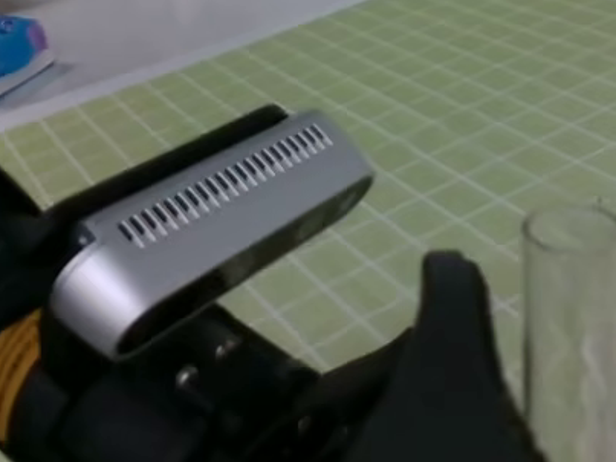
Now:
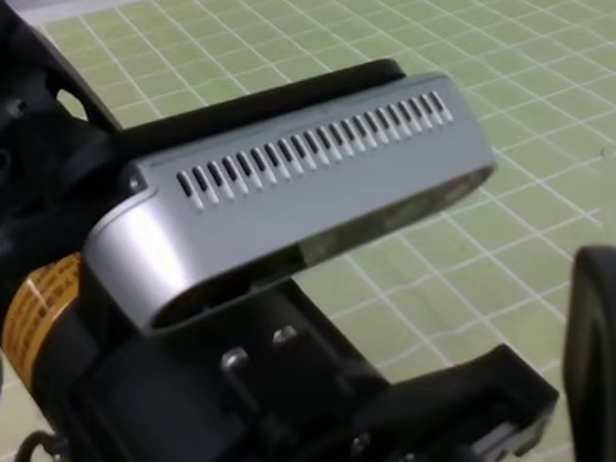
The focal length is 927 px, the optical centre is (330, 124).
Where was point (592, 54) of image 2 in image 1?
[580, 91]
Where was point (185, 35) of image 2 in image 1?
[181, 115]
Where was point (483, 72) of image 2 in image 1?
[476, 121]
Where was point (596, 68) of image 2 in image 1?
[586, 105]
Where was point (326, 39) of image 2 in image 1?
[319, 103]
